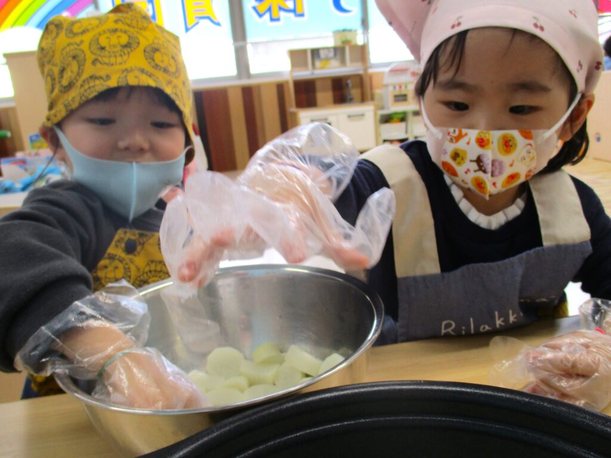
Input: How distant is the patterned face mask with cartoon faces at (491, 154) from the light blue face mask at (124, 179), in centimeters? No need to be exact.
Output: 40 centimeters
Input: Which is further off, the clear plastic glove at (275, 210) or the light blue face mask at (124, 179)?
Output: The light blue face mask
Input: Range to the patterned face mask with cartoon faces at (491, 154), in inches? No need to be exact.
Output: 23 inches
